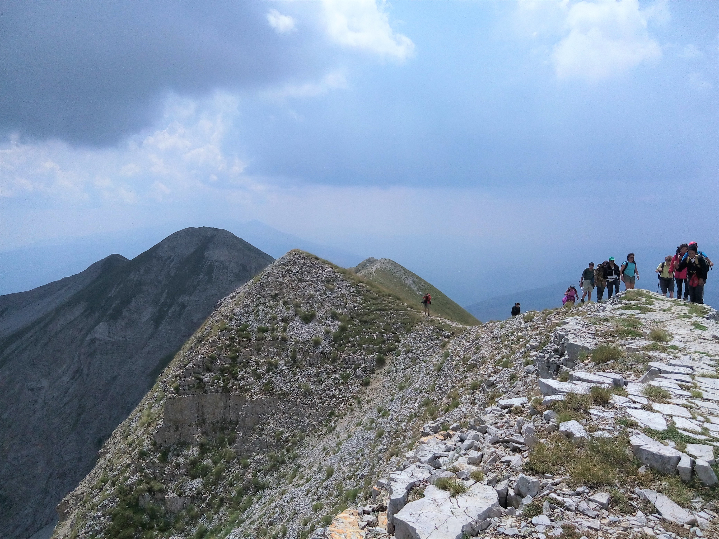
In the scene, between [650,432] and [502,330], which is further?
[502,330]

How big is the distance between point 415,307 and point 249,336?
51.7 ft

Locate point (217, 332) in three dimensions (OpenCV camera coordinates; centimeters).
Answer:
(-1240, 553, 3284)

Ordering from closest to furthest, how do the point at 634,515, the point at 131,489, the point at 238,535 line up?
the point at 634,515 < the point at 238,535 < the point at 131,489

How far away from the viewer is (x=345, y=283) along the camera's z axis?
3862cm

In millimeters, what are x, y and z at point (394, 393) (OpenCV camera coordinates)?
(2363, 8365, 25328)

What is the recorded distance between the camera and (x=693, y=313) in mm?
16734

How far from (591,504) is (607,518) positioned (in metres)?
0.30

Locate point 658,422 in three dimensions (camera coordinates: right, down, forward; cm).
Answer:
(699, 358, 881)

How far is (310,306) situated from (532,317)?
19946 mm

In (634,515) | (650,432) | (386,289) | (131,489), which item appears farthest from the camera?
(386,289)

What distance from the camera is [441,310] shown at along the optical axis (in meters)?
50.9

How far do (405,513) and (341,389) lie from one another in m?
21.2

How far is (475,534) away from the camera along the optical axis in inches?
278

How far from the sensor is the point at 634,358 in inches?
495

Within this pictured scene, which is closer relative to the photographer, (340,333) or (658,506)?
(658,506)

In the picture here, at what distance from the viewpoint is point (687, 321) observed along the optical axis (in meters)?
15.7

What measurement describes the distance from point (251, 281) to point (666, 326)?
1356 inches

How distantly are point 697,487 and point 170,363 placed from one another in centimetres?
4361

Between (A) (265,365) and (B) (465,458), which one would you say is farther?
(A) (265,365)

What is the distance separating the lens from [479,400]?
15.7m

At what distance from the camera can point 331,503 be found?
56.2 feet

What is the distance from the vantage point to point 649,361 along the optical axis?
1237 cm
